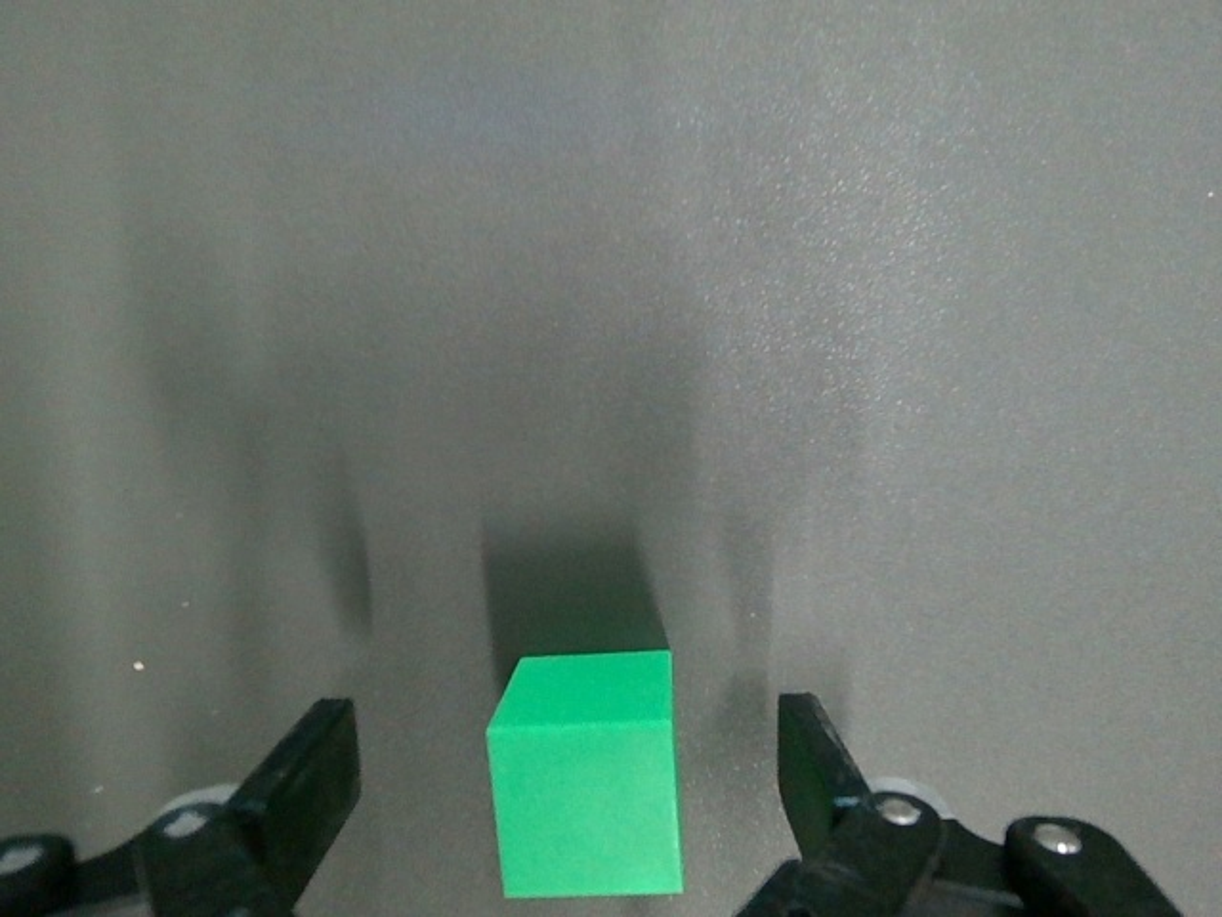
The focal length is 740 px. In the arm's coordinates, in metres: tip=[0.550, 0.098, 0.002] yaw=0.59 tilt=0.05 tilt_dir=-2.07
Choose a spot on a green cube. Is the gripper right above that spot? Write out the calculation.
Green cube: pixel (589, 774)
Where the gripper would land: (570, 746)
Gap right in the picture ≈ 0.007 m
Gap up in the picture ≈ 0.010 m, ignoring height (the point only appears below the landing spot because of the viewpoint)
Picture right, in the arm's axes = (cos(yaw), sin(yaw)) = (cos(0.59), sin(0.59)) = (0.831, 0.556)
Picture up, in the arm's axes = (-sin(yaw), cos(yaw)) = (-0.556, 0.831)
Move = gap right × picture right + gap up × picture up = 0.007 × (0.831, 0.556) + 0.010 × (-0.556, 0.831) = (0.000, 0.012) m
Target = tip + move = (0.550, 0.098) + (0.000, 0.012) = (0.550, 0.110) m
Length of the move = √(0.000² + 0.012²) = 0.012 m
Lined up (within 0.02 m)? 0.012 < 0.02, so yes
